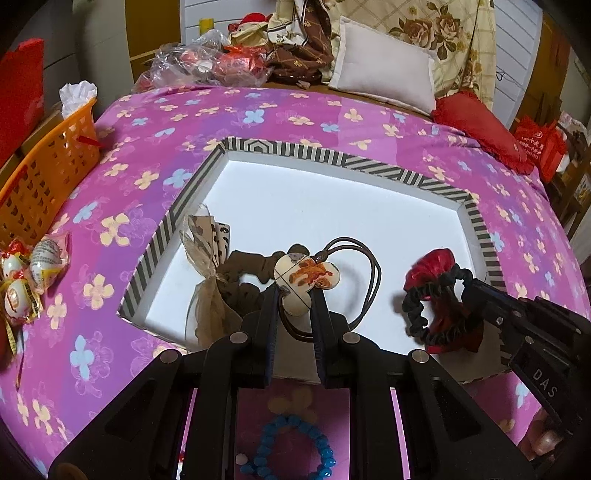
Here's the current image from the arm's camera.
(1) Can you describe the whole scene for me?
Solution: A white tray with a black-and-white striped rim sits on a purple-pink flowered cloth, holding several hair ties and scrunchies. Black gripper arms reach in from the bottom and right, and a blue beaded bracelet lies in front of the tray. Behind it are cushions, plastic bags and an orange basket.
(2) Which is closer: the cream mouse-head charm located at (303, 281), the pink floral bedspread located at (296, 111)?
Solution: The cream mouse-head charm.
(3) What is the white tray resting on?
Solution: A flowered purple-pink cloth
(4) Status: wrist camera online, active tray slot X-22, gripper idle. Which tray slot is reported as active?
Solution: The active tray slot is X-22.
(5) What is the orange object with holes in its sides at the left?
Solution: A plastic basket
